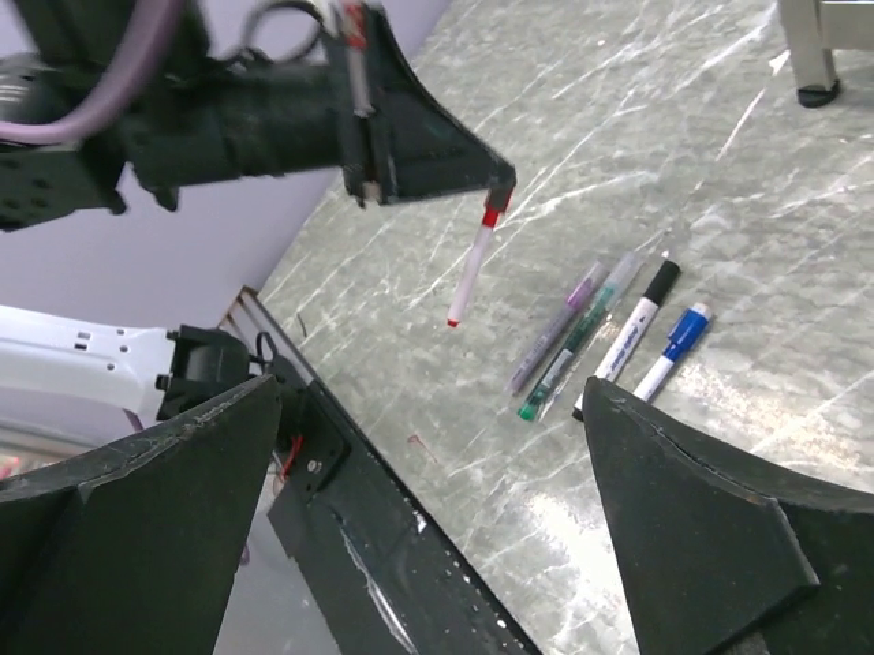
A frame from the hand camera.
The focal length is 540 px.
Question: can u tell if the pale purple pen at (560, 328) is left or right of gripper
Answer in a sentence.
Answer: To bring the tool in line with the pale purple pen at (560, 328), nudge it right.

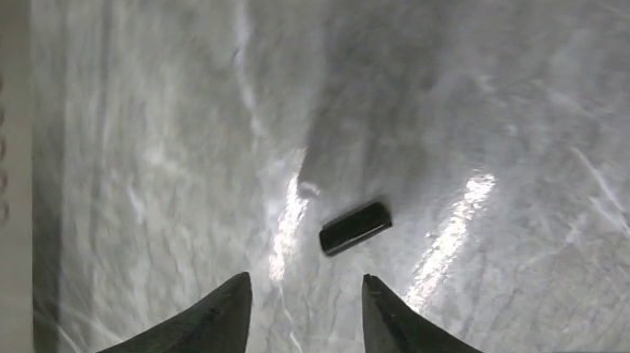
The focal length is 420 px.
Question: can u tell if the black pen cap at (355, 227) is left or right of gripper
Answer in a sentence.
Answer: To bring the tool in line with the black pen cap at (355, 227), nudge it right.

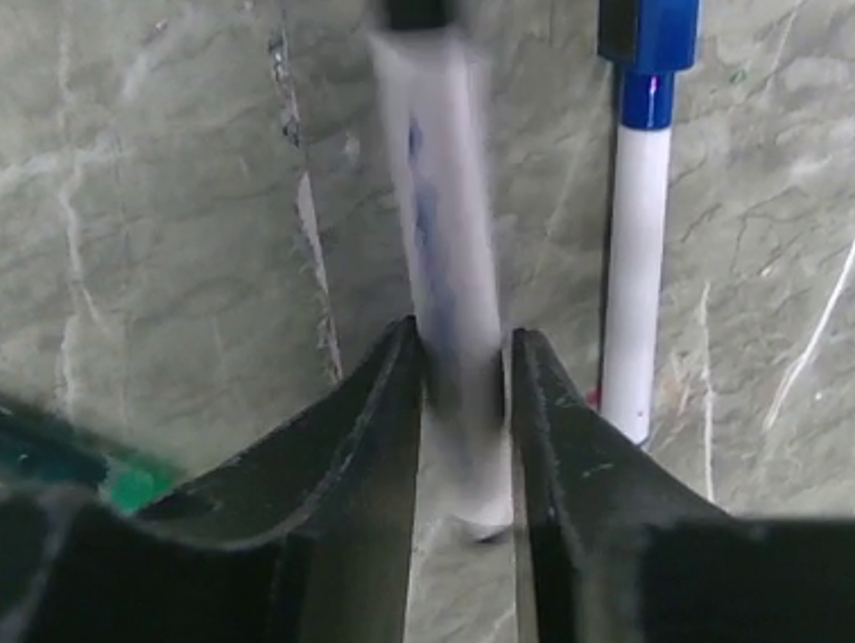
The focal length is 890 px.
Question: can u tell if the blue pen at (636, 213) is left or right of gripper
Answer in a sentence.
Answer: To bring the tool in line with the blue pen at (636, 213), nudge it right.

